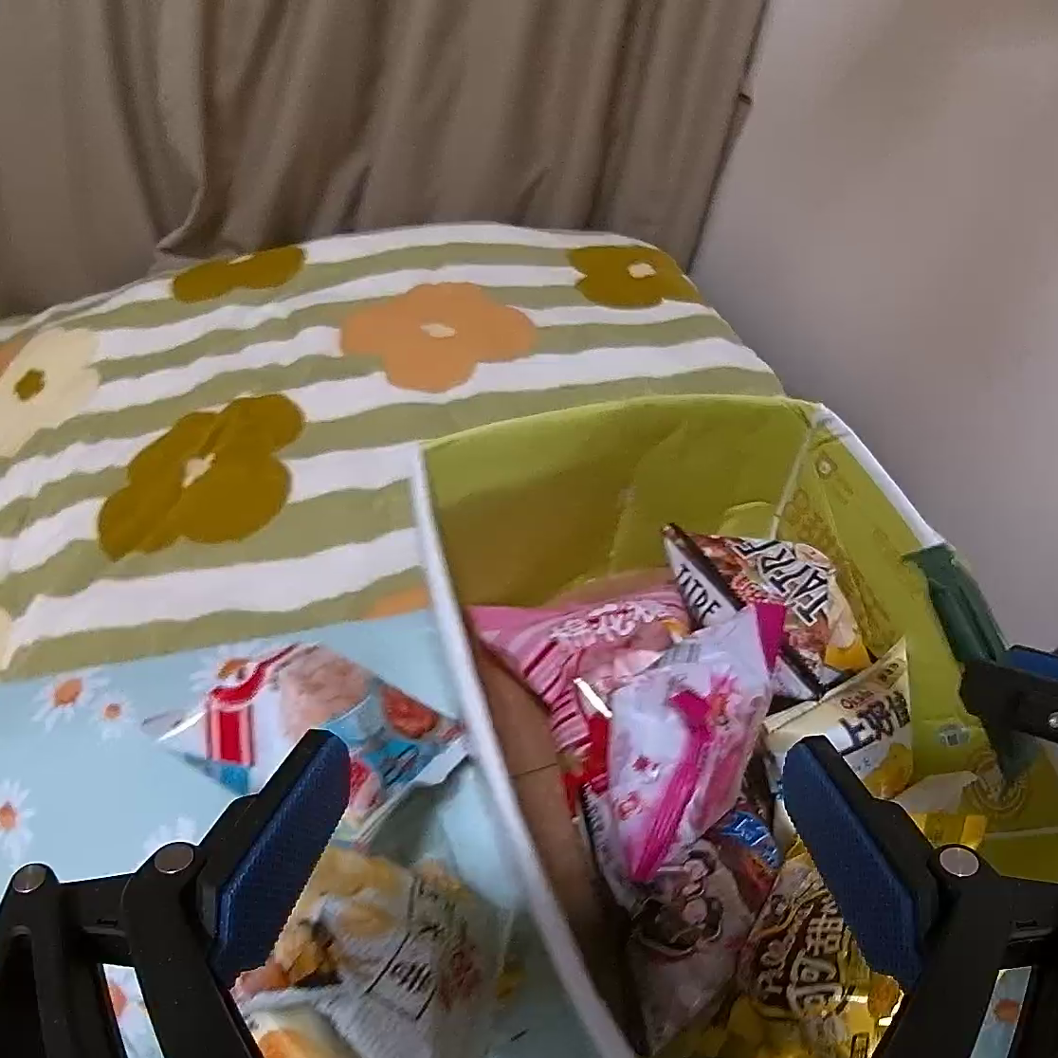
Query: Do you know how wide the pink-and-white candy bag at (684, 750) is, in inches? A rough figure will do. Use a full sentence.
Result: Side to side, the width of the pink-and-white candy bag at (684, 750) is about 2 in.
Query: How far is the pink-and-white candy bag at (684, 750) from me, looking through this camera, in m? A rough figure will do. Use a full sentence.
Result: The distance from the camera to the pink-and-white candy bag at (684, 750) is 0.21 m.
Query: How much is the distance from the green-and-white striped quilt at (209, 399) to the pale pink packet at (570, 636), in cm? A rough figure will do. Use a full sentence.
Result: The real-world distance between the green-and-white striped quilt at (209, 399) and the pale pink packet at (570, 636) is approximately 69 cm.
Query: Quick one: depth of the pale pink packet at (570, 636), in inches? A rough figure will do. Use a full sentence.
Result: The estimated depth of the pale pink packet at (570, 636) from the camera is 11 in.
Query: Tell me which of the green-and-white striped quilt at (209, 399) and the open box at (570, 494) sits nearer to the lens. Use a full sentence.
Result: When the green-and-white striped quilt at (209, 399) and the open box at (570, 494) are compared by distance to the camera, the closer is the open box.
